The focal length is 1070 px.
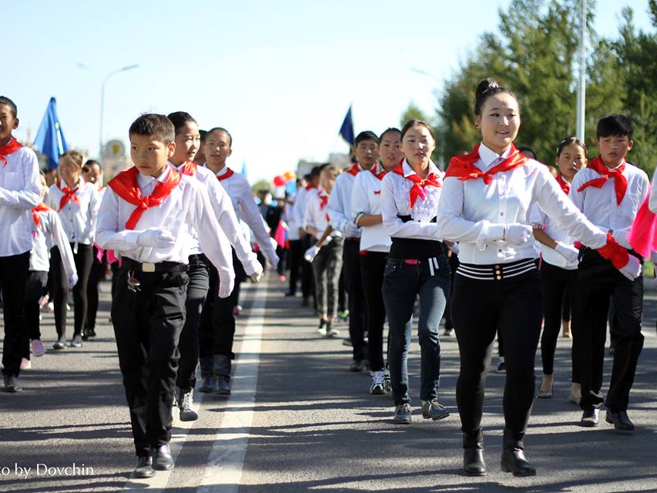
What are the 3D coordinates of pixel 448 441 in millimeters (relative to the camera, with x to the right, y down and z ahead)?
(803, 1305, 7141)

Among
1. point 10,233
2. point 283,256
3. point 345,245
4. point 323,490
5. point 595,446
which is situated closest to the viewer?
point 323,490

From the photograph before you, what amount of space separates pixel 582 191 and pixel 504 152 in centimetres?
207

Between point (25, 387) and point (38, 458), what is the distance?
9.83 ft

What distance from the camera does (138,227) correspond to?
20.5 feet

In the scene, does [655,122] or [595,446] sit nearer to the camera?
[595,446]

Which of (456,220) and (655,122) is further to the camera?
(655,122)

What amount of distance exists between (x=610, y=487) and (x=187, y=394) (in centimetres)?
343

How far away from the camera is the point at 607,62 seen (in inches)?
1138

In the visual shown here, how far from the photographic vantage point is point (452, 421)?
791 cm

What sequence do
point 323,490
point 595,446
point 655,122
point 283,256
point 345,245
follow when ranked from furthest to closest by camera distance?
point 283,256, point 655,122, point 345,245, point 595,446, point 323,490

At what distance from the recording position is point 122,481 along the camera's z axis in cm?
596

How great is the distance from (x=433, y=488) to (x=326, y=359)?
231 inches

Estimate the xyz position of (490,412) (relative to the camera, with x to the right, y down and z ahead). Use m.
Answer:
(1.25, 1.28, 8.25)

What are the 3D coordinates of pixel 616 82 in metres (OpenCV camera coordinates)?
(7.76, -4.41, 28.77)

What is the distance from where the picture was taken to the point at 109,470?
245 inches

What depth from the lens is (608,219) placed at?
7.90m

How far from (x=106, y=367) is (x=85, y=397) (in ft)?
6.01

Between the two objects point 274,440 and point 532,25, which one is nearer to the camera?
point 274,440

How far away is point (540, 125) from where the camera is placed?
31143mm

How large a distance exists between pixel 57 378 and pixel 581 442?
201 inches

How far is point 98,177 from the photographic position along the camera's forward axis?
14530 millimetres

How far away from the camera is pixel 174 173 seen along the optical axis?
6445mm
